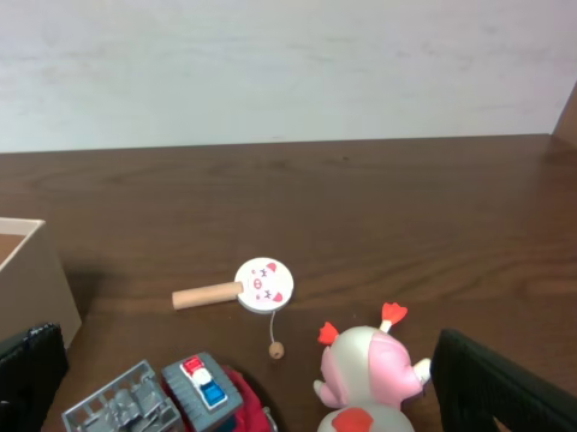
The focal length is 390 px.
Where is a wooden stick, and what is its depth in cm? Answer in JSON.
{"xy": [202, 295], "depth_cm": 32.3}
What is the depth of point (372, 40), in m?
0.542
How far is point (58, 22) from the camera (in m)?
0.505
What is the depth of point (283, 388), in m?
0.266
